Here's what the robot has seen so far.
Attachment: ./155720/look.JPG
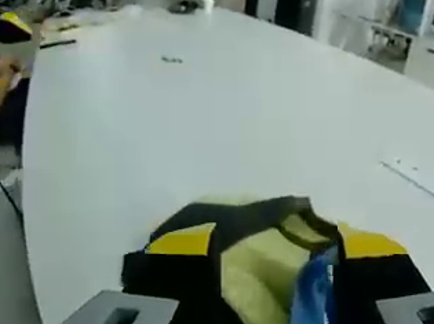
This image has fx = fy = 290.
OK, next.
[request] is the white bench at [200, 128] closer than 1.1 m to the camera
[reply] Yes.
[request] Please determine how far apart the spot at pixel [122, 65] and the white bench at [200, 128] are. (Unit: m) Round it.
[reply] ~0.42 m.
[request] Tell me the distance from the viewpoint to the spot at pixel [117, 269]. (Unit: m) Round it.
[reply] ~0.31 m.
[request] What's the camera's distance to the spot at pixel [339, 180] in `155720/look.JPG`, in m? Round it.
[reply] ~0.44 m.
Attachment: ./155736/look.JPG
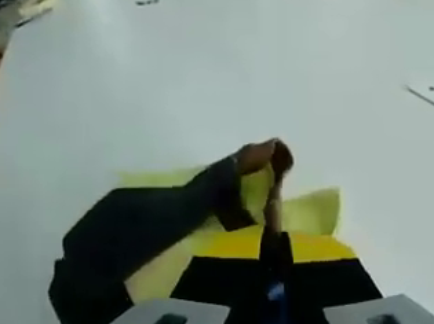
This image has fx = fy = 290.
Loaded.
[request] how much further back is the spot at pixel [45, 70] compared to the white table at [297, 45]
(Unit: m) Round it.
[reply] ~0.08 m.
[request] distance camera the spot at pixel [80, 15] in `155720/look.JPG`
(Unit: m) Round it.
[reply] ~1.28 m.
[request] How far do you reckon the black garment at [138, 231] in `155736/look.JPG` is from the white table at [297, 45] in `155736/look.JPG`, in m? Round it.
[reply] ~0.37 m.
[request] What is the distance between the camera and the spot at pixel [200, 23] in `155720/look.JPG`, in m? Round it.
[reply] ~1.32 m.
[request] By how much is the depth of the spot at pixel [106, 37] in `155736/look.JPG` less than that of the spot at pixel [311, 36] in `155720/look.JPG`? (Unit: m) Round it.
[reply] 2.11 m.
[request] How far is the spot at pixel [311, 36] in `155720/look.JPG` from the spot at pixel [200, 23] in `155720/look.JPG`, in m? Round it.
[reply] ~1.81 m.
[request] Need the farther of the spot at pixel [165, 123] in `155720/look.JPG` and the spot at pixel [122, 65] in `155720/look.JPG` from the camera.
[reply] The spot at pixel [122, 65] in `155720/look.JPG`.
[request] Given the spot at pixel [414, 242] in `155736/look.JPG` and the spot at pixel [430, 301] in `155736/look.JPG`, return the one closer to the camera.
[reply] The spot at pixel [430, 301] in `155736/look.JPG`.
